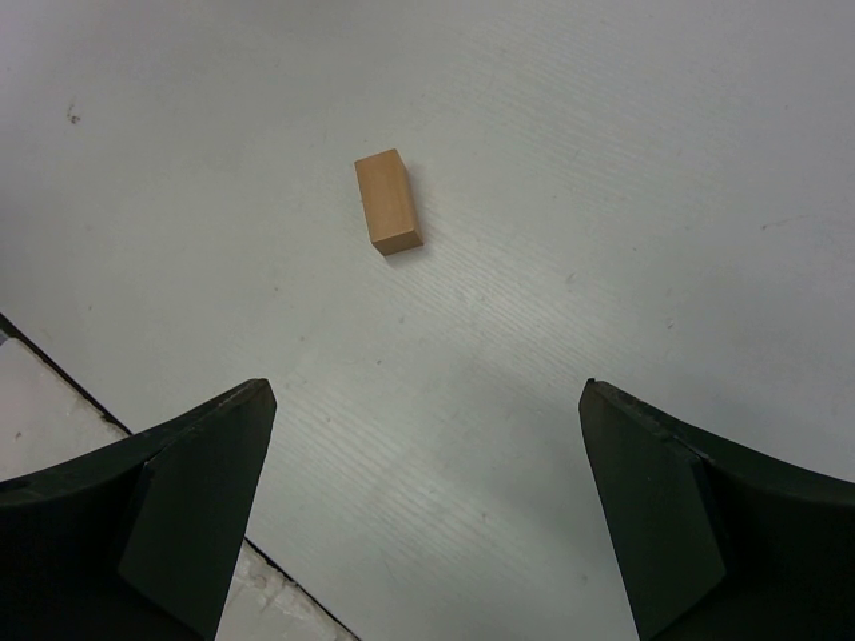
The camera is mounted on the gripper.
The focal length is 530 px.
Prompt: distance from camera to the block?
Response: Its depth is about 0.284 meters.

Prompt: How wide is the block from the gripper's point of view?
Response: About 0.027 meters across.

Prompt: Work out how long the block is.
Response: About 0.054 meters.

